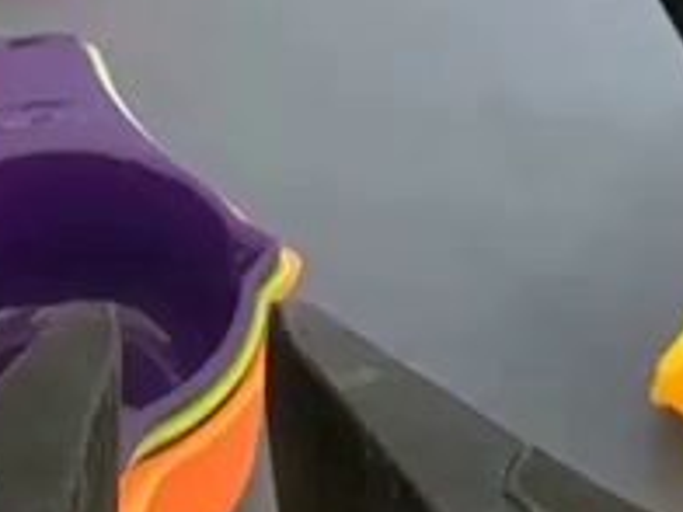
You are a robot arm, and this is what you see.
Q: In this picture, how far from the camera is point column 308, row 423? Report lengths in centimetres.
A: 9.6 centimetres
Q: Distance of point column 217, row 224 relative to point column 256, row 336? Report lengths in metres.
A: 0.030 metres
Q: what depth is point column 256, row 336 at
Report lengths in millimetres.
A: 210 millimetres
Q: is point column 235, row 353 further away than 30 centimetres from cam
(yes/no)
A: No
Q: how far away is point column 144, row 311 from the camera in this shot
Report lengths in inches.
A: 9.8 inches
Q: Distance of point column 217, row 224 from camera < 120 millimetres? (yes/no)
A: No
